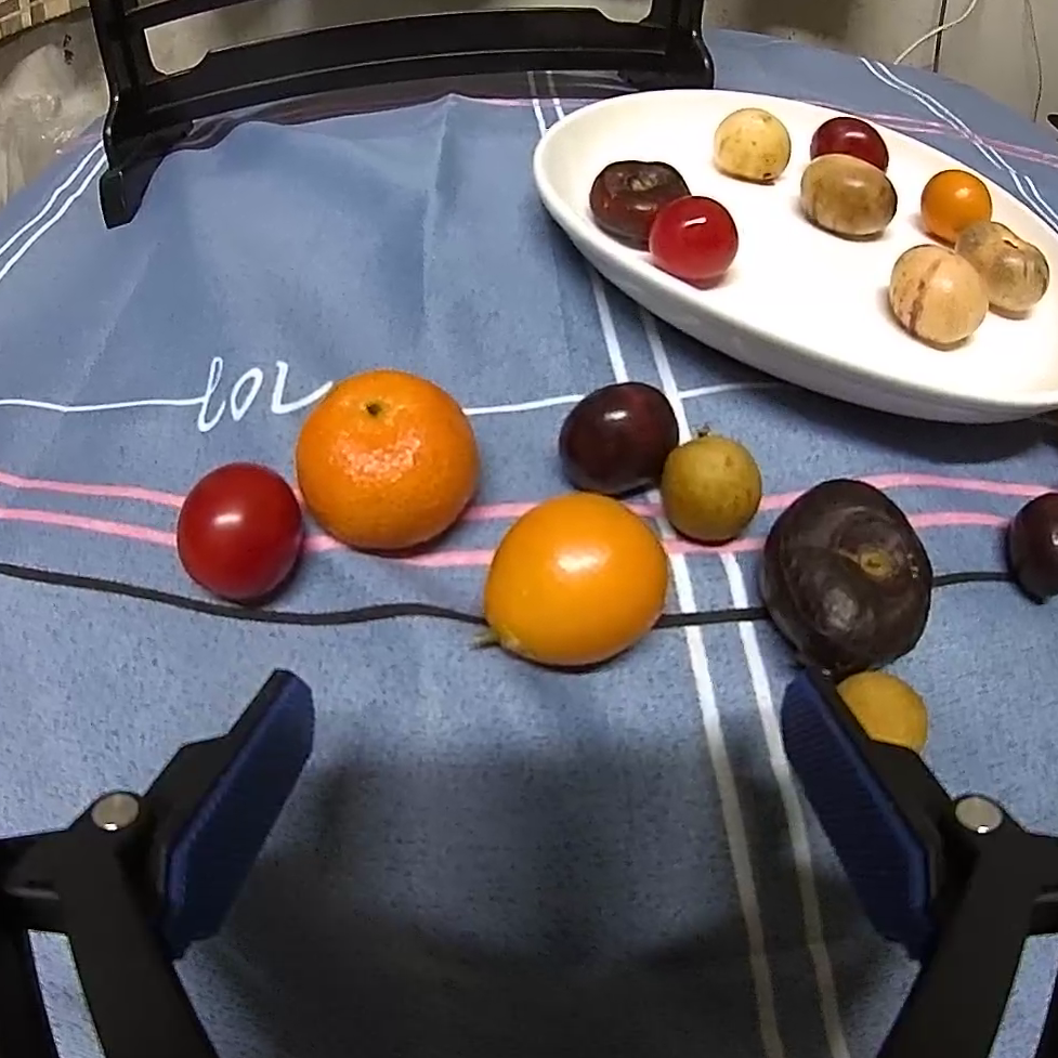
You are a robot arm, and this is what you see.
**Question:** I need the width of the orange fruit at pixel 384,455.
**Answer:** ~4.3cm.

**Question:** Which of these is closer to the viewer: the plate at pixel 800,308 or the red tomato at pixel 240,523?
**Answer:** The red tomato.

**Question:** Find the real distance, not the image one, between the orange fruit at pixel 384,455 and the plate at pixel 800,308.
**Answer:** ~16.2cm.

